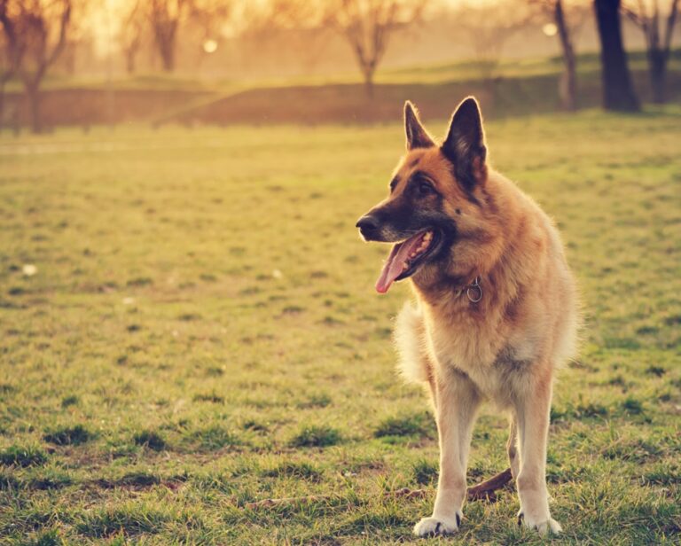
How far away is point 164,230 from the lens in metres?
16.1

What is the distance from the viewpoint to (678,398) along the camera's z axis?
22.4 feet

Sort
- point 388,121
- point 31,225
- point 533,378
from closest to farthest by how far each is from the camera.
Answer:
point 533,378, point 31,225, point 388,121

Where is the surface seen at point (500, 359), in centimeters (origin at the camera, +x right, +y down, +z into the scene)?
(91, 49, 444)

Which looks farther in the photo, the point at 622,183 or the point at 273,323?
the point at 622,183

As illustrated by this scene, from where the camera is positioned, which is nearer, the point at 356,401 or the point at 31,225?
the point at 356,401

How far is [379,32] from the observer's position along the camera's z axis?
201 ft

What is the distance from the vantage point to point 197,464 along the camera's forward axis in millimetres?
5594

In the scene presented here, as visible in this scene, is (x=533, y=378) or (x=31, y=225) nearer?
(x=533, y=378)

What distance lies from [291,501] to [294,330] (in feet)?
16.2

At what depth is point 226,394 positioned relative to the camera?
280 inches

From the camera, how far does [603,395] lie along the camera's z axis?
686cm

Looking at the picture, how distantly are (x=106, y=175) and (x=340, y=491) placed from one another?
20887 millimetres

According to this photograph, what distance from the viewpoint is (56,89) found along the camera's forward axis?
230ft

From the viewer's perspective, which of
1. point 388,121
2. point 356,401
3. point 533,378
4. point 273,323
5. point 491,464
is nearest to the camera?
point 533,378

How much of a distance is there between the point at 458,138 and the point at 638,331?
5.69 m

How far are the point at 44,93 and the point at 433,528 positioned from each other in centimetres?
7251

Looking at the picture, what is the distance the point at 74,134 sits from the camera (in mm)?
48156

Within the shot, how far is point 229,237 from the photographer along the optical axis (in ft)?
50.8

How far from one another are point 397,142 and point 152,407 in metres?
25.5

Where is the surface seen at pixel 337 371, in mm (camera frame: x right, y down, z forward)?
(-31, 996, 7852)

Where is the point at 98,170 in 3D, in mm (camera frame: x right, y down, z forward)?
(-7860, -3331, 25359)

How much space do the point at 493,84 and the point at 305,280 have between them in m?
49.3
